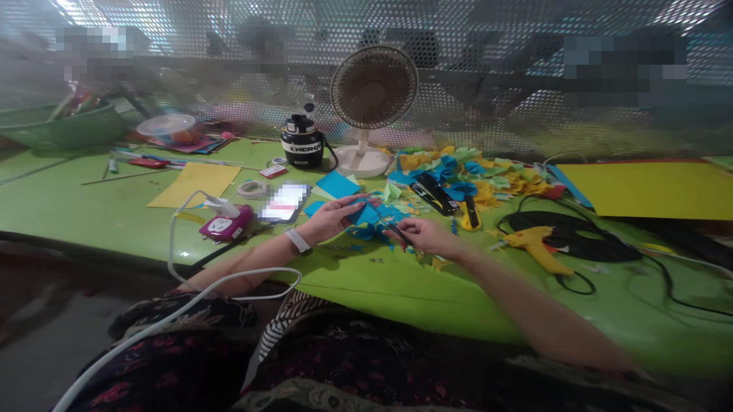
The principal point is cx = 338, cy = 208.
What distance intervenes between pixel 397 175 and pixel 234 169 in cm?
48.8

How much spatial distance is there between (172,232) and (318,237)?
190mm

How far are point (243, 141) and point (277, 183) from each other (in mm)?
389

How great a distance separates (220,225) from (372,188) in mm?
375

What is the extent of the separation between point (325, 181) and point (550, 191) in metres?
0.597

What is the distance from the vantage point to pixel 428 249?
0.864 ft

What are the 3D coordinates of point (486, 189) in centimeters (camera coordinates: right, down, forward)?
(38.5, -6.4, 46.4)

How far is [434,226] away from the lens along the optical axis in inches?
10.77

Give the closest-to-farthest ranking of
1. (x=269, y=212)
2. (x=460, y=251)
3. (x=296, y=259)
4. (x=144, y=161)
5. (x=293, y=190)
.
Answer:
(x=460, y=251) → (x=296, y=259) → (x=269, y=212) → (x=293, y=190) → (x=144, y=161)

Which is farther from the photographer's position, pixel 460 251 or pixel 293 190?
pixel 293 190

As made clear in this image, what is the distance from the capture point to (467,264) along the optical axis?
249 mm

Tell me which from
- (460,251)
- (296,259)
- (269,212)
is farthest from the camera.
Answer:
(269,212)

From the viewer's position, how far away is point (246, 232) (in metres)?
0.364

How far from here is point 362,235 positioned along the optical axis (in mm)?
364

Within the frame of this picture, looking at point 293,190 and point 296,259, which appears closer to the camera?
point 296,259

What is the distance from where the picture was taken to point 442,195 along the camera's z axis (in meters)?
0.423

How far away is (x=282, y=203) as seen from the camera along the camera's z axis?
0.425 meters

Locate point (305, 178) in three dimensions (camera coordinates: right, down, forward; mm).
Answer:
(-94, -110, 506)

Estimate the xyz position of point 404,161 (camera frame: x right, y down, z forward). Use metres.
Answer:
(0.214, -0.199, 0.577)

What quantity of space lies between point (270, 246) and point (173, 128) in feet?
2.156

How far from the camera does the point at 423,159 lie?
549mm

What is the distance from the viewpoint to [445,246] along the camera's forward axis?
25.4 centimetres
